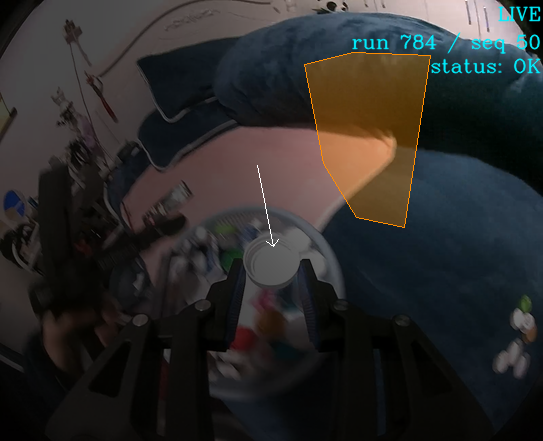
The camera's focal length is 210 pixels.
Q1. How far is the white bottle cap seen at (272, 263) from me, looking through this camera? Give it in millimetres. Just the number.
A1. 120

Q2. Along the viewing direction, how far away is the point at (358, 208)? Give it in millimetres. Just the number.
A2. 322

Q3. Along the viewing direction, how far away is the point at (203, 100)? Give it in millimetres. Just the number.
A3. 645

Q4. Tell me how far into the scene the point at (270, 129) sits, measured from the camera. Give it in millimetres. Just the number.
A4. 585

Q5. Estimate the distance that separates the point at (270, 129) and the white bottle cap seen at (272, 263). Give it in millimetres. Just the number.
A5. 548

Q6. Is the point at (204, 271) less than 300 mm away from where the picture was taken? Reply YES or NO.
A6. YES

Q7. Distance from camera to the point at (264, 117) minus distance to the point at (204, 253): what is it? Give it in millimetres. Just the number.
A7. 313

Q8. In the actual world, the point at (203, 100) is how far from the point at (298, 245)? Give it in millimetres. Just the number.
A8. 666

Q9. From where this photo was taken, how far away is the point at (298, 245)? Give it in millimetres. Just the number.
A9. 245

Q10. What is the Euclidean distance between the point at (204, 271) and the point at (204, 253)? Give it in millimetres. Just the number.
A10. 30

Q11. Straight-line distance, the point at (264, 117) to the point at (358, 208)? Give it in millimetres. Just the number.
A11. 403

